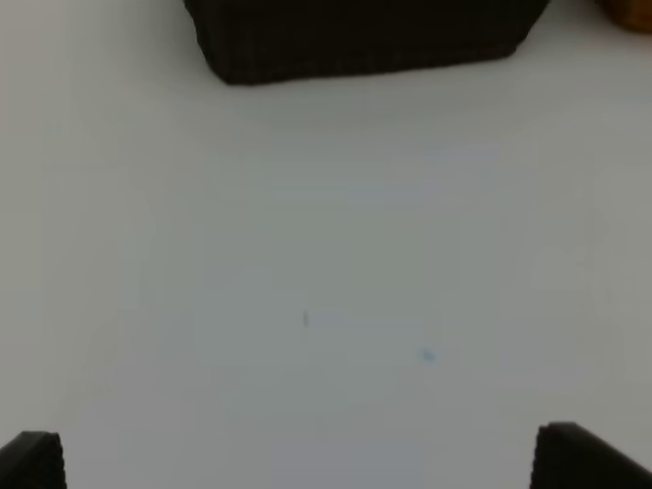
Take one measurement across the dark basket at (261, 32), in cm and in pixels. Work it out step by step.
Real size ≈ 23.4 cm
Edge pixels: (197, 34), (526, 34)
Size in the image = 526 - 197 = 329 px
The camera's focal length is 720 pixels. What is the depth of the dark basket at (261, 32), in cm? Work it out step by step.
Depth = focal length * real size / size in the image = 720 * 23.4 / 329 = 51.2 cm
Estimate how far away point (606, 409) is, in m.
0.394
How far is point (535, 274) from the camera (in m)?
0.442
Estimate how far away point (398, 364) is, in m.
0.407
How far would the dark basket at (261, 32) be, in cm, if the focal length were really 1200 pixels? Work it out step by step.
Depth = focal length * real size / size in the image = 1200 * 23.4 / 329 = 85.3 cm
